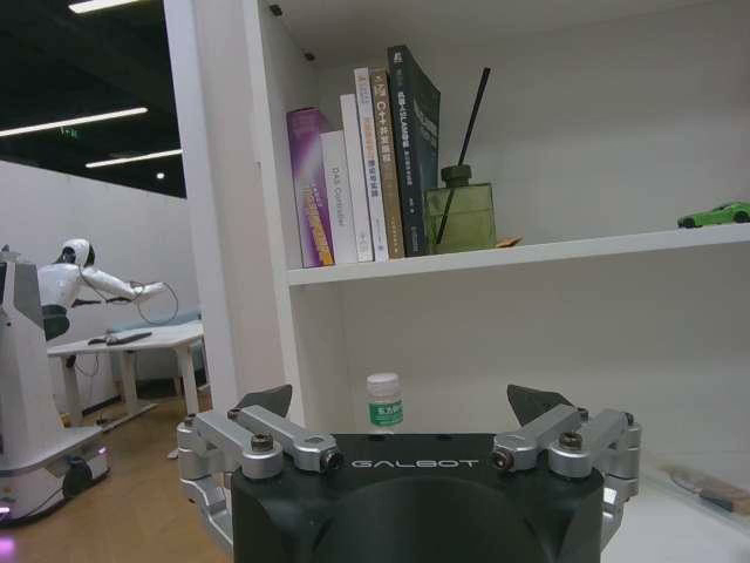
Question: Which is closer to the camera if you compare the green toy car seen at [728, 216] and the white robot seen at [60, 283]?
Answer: green toy car

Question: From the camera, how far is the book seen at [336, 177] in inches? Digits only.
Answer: 23.0

